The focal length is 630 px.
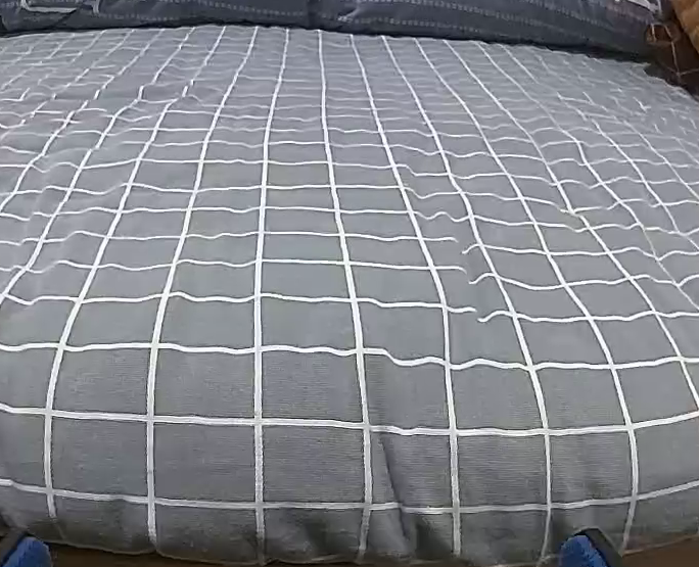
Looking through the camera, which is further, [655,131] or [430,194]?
[655,131]

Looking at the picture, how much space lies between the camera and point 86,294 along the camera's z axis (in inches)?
12.65

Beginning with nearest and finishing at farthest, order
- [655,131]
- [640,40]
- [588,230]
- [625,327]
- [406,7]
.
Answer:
[625,327]
[588,230]
[655,131]
[406,7]
[640,40]

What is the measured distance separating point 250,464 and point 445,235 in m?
0.211

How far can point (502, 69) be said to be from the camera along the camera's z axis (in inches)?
33.03

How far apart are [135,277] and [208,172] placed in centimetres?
14.8

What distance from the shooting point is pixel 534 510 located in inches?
11.10

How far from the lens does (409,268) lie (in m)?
0.363

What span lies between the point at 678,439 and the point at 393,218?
0.747 ft

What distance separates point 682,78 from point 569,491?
922 mm

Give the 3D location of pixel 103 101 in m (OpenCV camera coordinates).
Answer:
(-0.252, -0.197, 0.608)

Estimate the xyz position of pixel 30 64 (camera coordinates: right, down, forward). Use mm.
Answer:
(-437, -321, 767)

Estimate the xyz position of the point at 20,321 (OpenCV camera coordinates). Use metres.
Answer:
(-0.171, 0.016, 0.298)

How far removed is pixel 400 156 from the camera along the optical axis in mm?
510

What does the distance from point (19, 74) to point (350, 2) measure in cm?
50.1

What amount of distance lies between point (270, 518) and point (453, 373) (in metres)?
0.113

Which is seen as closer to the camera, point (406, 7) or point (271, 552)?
point (271, 552)

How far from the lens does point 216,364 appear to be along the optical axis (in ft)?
0.936

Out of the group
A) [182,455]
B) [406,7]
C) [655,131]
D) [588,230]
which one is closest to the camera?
[182,455]

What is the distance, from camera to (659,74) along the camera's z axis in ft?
3.297

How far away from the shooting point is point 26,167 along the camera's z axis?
460 mm

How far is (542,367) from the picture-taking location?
1.036 feet

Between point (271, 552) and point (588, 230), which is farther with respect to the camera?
point (588, 230)
